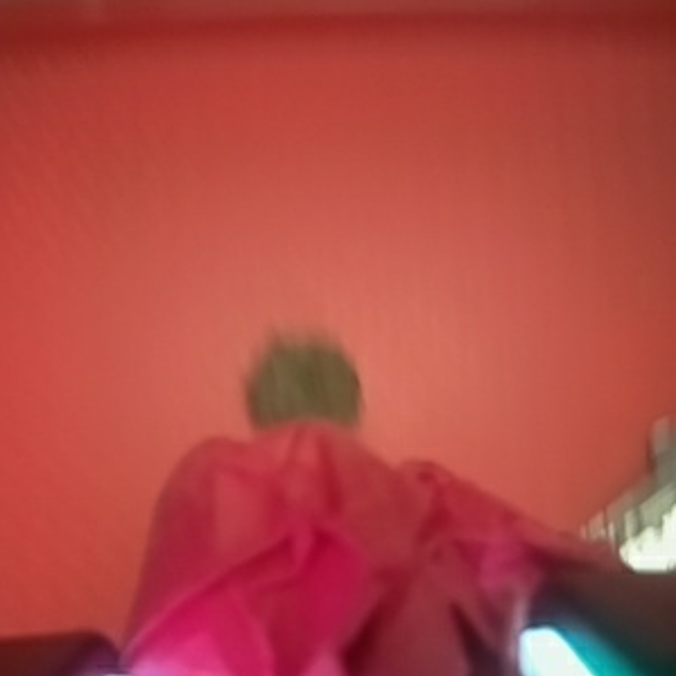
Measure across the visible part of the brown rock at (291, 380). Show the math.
Actual span: about 3.7 cm
Endpoints: (247, 380), (358, 380)
Span in the image = 358 - 247 = 111 px
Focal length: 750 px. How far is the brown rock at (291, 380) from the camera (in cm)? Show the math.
Depth = focal length * actual span / span in the image = 750 * 3.7 / 111 = 25.0 cm
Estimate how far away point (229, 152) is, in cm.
25.7
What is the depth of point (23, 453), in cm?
25.2
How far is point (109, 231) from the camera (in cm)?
25.6
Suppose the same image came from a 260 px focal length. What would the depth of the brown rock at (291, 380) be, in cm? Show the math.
Depth = focal length * actual span / span in the image = 260 * 3.7 / 111 = 8.7 cm
